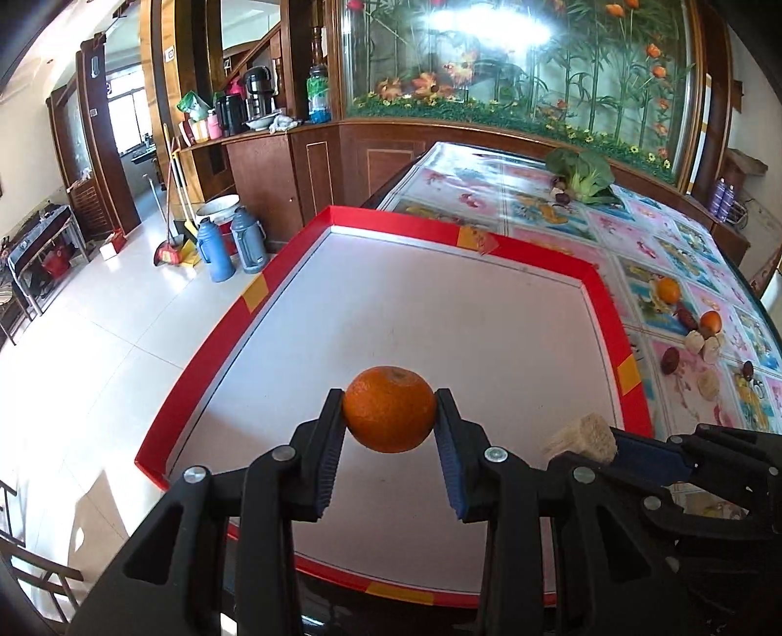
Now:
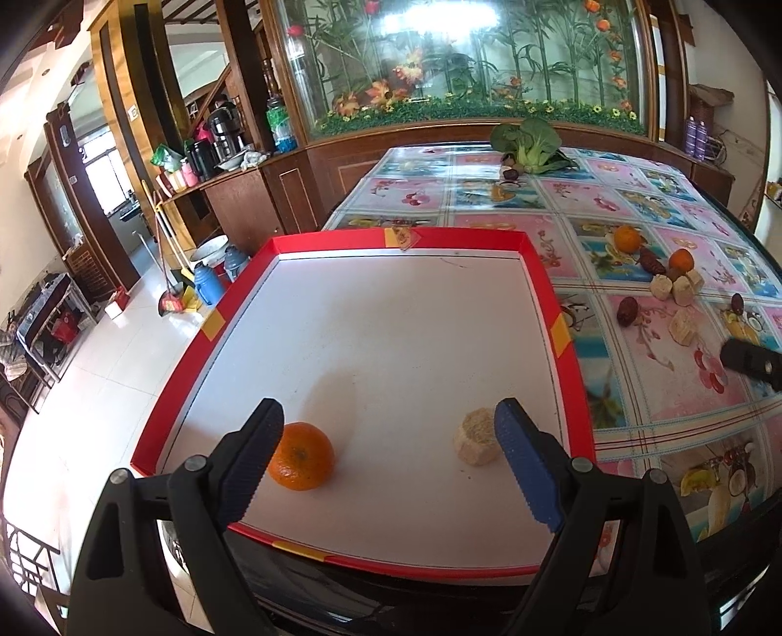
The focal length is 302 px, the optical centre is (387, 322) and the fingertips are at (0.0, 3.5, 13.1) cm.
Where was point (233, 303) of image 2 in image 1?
[279, 272]
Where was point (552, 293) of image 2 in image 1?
[622, 332]
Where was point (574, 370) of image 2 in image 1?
[643, 411]
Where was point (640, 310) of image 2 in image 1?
[679, 361]
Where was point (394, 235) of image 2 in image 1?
[471, 236]
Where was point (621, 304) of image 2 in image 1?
[667, 353]
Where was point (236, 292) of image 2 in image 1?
[283, 259]
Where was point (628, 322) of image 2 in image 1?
[670, 371]
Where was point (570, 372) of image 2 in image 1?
[637, 412]
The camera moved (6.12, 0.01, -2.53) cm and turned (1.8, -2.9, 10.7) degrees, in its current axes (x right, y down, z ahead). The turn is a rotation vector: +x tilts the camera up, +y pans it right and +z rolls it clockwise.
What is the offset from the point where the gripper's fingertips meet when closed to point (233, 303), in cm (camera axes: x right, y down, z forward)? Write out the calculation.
Same point in image 1: (279, 272)
Lens distortion: too large to triangulate
Estimated depth ≈ 23.7 cm
Right of the camera ≈ -13.4 cm
Down from the camera ≈ -1.6 cm
From the fingertips = (right, down, depth) − fingertips = (-13.4, -1.6, 23.7) − (0.0, 3.5, 13.1) = (-13.4, -5.1, 10.6) cm
Would closing now pinch that exact spot? no
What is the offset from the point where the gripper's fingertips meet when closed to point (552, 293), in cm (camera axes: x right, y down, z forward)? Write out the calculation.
Same point in image 1: (622, 332)
Lens distortion: too large to triangulate
Estimated depth ≈ 18.3 cm
Right of the camera ≈ 11.2 cm
Down from the camera ≈ -2.0 cm
From the fingertips = (right, down, depth) − fingertips = (11.2, -2.0, 18.3) − (0.0, 3.5, 13.1) = (11.2, -5.5, 5.2) cm
Would closing now pinch that exact spot? no
